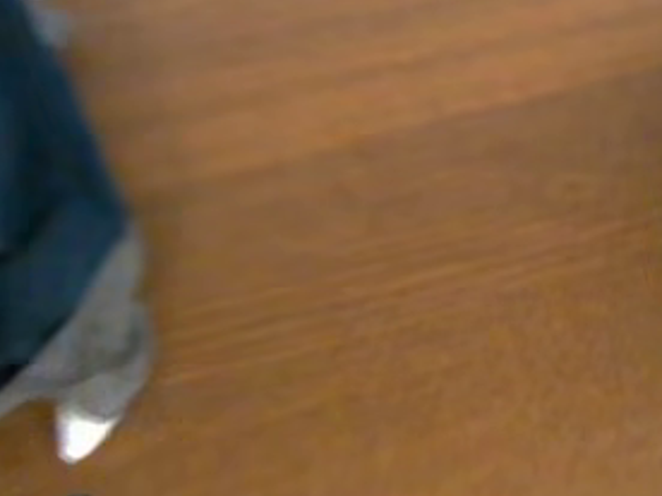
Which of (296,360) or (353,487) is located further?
(296,360)

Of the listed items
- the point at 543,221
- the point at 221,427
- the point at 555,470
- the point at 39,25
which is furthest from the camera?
the point at 39,25

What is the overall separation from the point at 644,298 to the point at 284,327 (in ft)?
0.536

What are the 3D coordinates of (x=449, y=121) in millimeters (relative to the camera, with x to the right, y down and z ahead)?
(61, -65, 398)

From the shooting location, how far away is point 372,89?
1.357 feet

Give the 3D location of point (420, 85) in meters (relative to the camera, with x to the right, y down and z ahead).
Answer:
(0.048, -0.086, 0.412)

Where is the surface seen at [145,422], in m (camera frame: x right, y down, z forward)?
(-0.075, 0.073, 0.344)

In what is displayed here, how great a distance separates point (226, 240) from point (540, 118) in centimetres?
16.8

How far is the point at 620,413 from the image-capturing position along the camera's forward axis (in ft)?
1.034

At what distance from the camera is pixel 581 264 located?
350 mm

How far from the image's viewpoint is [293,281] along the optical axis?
366 millimetres

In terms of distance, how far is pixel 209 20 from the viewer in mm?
449

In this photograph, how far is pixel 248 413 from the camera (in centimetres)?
34.0

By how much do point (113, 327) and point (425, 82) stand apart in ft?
0.640

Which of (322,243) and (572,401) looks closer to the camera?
(572,401)

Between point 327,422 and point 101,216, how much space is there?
0.409ft

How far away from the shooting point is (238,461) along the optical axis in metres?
0.330

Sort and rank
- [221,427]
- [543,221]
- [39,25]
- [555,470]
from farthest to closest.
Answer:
[39,25]
[543,221]
[221,427]
[555,470]

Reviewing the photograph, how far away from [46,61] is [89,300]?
0.126m

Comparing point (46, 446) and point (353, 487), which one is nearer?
point (353, 487)

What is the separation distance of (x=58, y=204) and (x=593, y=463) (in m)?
0.242

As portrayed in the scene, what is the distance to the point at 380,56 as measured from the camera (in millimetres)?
424

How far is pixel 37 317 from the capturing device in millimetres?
310
